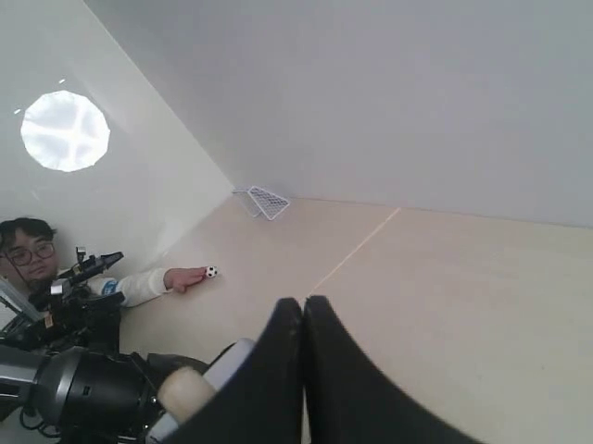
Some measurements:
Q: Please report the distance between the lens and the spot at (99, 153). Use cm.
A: 188.8
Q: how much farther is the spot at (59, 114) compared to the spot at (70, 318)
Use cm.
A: 74.7
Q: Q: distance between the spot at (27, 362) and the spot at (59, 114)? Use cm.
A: 170.6
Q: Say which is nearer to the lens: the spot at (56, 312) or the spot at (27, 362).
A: spot at (27, 362)
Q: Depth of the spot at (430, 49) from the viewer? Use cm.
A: 56.8
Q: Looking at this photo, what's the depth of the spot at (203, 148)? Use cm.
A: 204.3
